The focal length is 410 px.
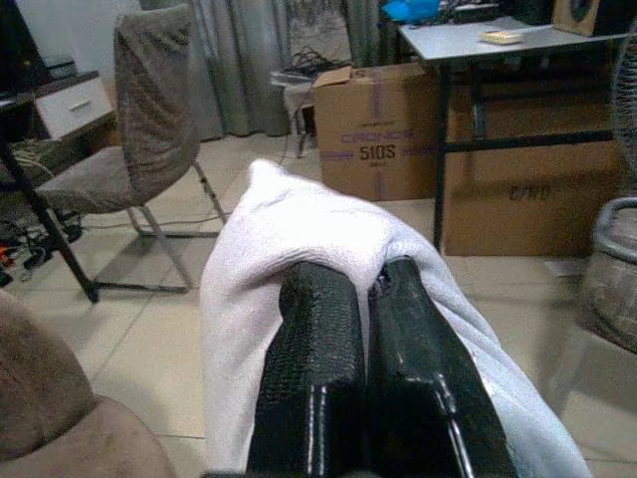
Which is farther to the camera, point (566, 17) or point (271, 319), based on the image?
point (566, 17)

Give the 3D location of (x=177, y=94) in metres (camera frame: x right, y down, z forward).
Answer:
(-0.421, -0.421, 1.183)

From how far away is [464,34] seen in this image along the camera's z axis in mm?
1085

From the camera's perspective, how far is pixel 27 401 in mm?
532

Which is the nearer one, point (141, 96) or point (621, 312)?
point (621, 312)

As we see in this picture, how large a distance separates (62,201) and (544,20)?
146.3 centimetres

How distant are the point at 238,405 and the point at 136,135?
1.167 meters

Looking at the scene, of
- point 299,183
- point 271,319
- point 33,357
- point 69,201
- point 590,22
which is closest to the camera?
point 271,319

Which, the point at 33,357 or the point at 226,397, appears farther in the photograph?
the point at 33,357

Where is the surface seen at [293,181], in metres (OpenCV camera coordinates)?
(-0.009, -0.019, 0.136)

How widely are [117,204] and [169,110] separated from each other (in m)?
0.321

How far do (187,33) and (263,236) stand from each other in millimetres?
1296

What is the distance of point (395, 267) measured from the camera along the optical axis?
3.54 inches

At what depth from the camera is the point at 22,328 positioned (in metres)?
0.534

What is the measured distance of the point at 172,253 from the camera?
1314 mm

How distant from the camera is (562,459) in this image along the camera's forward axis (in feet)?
0.260

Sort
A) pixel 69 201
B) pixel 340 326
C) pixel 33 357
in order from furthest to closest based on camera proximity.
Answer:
pixel 69 201 → pixel 33 357 → pixel 340 326

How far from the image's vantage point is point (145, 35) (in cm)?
101.0

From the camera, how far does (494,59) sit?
0.841 metres

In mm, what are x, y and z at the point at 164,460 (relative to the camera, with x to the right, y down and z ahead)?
(-224, 319, 575)

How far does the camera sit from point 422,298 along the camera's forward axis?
0.077 m

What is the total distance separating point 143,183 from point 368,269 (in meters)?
1.228

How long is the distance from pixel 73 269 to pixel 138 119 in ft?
1.921
